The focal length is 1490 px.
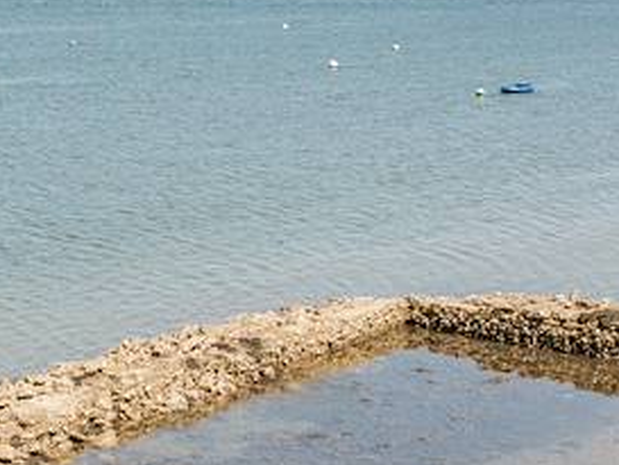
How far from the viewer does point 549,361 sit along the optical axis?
33609 mm

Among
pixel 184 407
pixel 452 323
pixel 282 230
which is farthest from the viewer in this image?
pixel 282 230

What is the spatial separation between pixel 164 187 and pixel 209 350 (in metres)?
22.2

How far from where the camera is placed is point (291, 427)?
29063 millimetres

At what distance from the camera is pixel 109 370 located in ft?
98.9

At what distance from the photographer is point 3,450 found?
25.9m

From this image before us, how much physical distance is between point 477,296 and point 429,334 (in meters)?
2.34

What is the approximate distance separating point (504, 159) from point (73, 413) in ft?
114

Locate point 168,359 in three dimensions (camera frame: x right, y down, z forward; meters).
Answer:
(-2.95, 2.67, 31.04)

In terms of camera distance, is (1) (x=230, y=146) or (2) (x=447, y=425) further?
(1) (x=230, y=146)

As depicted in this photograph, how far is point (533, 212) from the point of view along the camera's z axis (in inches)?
1960

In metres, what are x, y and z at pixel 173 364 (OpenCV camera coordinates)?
(-2.83, 2.74, 30.75)

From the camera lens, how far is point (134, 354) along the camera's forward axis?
31.4 metres

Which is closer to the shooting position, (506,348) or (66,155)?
(506,348)

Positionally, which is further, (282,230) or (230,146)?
(230,146)

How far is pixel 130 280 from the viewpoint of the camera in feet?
132

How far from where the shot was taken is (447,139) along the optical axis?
64793 mm

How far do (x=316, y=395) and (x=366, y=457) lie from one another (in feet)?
12.1

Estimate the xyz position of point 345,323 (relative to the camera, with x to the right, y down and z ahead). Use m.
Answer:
(0.83, 2.11, 34.54)

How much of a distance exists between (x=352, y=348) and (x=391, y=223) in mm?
13962

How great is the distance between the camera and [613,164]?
5932cm

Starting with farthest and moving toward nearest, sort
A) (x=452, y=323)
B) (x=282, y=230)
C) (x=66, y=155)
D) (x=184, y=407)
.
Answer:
1. (x=66, y=155)
2. (x=282, y=230)
3. (x=452, y=323)
4. (x=184, y=407)

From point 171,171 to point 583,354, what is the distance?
25844mm
